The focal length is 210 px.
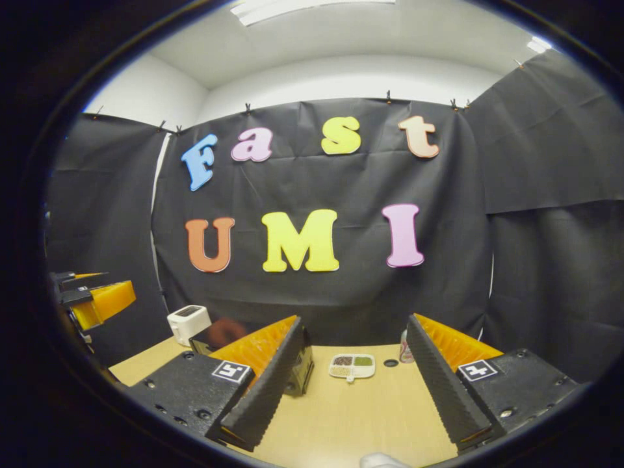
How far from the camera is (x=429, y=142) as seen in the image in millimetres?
786

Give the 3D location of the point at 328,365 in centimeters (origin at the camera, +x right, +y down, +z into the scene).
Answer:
(3.2, 52.5, 59.5)

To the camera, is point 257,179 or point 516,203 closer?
point 516,203

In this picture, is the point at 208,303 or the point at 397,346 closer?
the point at 397,346

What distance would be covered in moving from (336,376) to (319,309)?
0.353 m

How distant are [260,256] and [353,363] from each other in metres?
0.611

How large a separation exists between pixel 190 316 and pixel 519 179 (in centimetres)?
149.2

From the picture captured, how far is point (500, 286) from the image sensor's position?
0.571 meters

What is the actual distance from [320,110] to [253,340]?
1.163 m

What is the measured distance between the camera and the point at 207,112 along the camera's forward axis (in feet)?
3.131

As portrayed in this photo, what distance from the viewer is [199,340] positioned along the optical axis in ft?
1.568

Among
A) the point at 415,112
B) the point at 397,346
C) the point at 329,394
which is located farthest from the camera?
the point at 415,112

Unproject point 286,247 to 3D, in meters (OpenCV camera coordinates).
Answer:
(-0.110, 0.063, 0.882)

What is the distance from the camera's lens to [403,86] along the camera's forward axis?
85.4 cm

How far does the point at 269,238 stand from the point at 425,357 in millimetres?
848

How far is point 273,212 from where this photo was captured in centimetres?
90.3

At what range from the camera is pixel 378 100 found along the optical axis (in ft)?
2.860

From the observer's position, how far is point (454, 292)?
702mm

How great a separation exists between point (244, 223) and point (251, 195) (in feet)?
0.485

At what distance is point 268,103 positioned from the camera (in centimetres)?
102.1

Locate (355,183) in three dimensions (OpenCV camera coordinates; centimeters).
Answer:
(18.2, -24.6, 85.4)

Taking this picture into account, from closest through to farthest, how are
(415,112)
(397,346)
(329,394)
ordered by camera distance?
(329,394) < (397,346) < (415,112)

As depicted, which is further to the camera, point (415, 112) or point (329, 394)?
point (415, 112)
